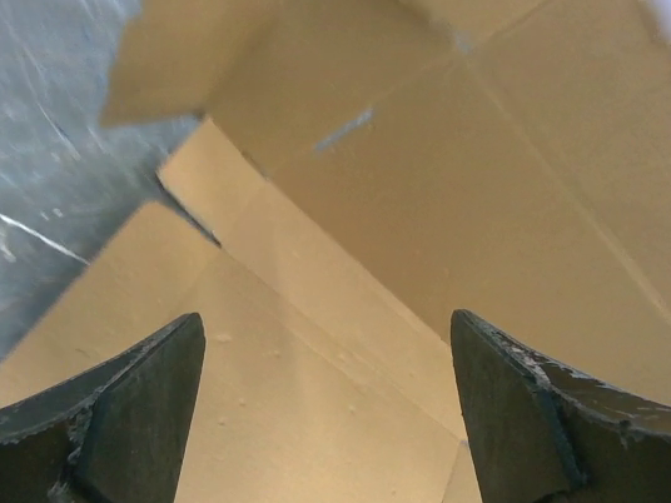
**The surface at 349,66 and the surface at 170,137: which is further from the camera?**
the surface at 170,137

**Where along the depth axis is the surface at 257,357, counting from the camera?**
12 inches

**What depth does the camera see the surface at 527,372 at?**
4 inches

